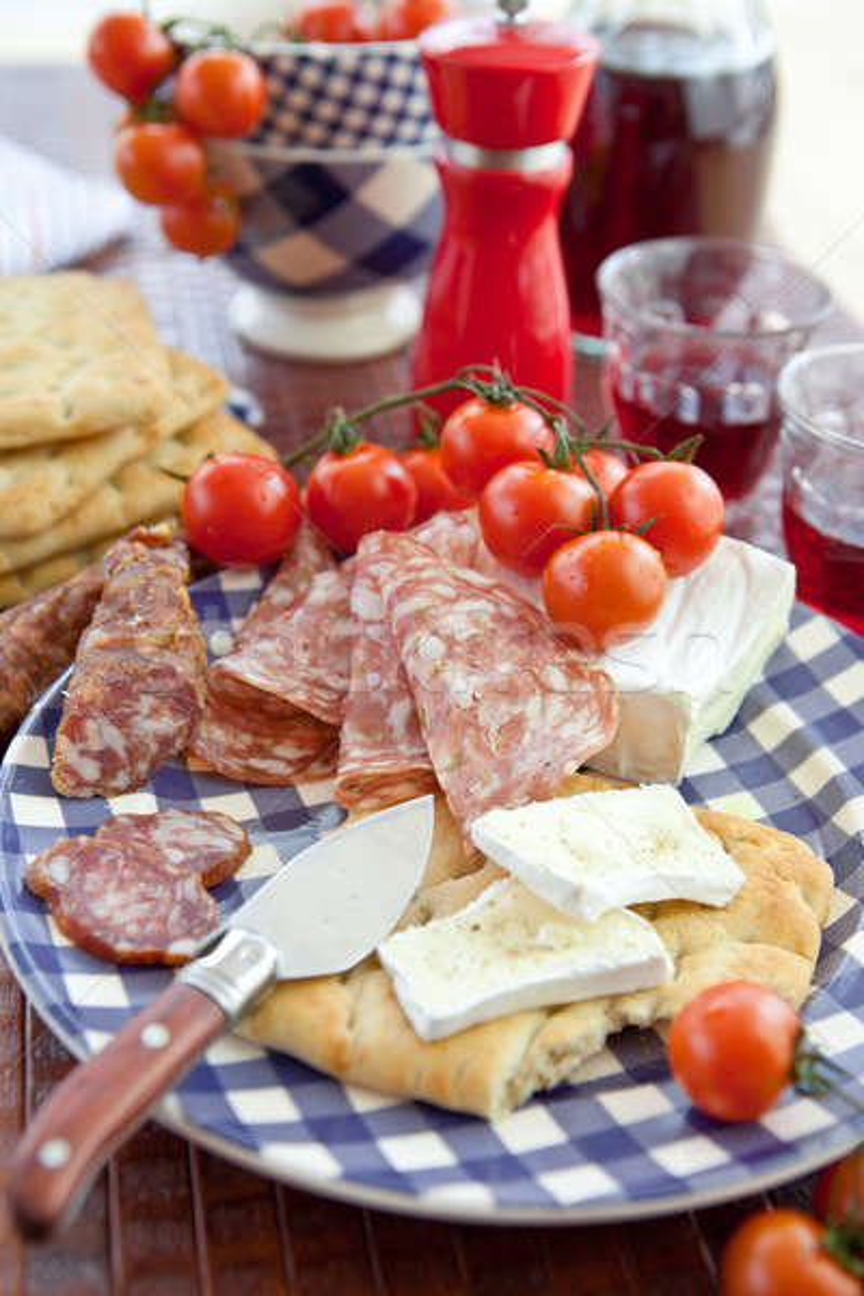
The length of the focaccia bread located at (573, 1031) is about 13.7 cm.
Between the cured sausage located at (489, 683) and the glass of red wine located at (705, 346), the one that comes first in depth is the cured sausage.
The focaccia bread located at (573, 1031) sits 47.4 cm from the camera.
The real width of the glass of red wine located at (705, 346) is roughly 6.8 cm.
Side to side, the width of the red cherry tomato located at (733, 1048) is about 3.0 cm.
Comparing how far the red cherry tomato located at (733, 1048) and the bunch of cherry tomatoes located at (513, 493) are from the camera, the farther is the bunch of cherry tomatoes.
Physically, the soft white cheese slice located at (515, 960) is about 6.2 cm in length.
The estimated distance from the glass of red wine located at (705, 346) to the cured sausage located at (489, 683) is 18.3 cm.
